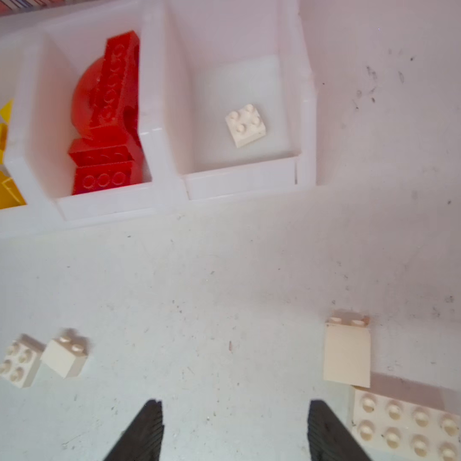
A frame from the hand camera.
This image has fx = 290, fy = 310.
**To swap the places of the white eight-stud brick at x=406, y=425 and the single white brick at x=245, y=124, which way in the image must the single white brick at x=245, y=124 move, left or right?**
right

**With y measured upward from the image's bottom edge, which of the white eight-stud brick at x=406, y=425 or the single white brick at x=245, y=124 comes first when sorting by y ascending?**
the white eight-stud brick

**If something moved straight from the lens to each object at the same pace, which trip, to the single white brick at x=245, y=124 or the white eight-stud brick at x=406, y=425, would be slower?**
the single white brick

**If the camera faces along -z, as in OpenGL, which would have the larger z coordinate, the white eight-stud brick at x=406, y=425 or the single white brick at x=245, y=124?**
the white eight-stud brick

**Starting at the single white brick at x=245, y=124 in the picture, which direction, left or right, leads horizontally to the white eight-stud brick at x=406, y=425?**
right

